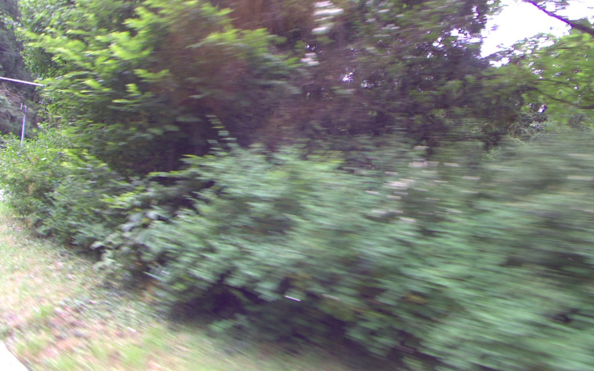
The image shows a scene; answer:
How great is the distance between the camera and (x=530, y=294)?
2.41 metres

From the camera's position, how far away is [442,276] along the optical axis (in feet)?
9.04

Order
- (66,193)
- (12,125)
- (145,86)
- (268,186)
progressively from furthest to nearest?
(12,125) → (66,193) → (145,86) → (268,186)

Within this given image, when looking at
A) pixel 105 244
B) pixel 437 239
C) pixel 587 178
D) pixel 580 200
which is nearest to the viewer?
pixel 580 200

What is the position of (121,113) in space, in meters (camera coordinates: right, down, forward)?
(-2.24, -0.88, 5.17)

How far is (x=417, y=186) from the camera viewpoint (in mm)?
3437

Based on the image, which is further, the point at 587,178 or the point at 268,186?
the point at 268,186

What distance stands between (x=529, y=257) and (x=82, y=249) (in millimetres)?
5794

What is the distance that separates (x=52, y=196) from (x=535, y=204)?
245 inches

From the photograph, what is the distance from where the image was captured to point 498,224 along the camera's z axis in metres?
2.67

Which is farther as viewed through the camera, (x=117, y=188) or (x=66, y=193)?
(x=66, y=193)

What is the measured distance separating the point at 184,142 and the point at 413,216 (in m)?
3.62

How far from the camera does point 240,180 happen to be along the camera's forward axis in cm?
343

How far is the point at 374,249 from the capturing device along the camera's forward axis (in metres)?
2.80

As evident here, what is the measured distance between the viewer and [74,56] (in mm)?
4608

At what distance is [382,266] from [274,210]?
3.50 feet

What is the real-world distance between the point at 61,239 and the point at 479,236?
6.35m

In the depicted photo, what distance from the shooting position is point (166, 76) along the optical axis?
176 inches

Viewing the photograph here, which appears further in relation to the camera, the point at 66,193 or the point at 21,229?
the point at 21,229

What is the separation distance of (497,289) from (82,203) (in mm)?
5571

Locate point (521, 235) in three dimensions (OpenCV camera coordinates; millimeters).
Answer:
(1428, 310, 2470)

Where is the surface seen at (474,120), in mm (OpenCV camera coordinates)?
(1434, -501, 3203)

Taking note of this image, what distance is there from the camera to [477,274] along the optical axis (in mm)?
2713
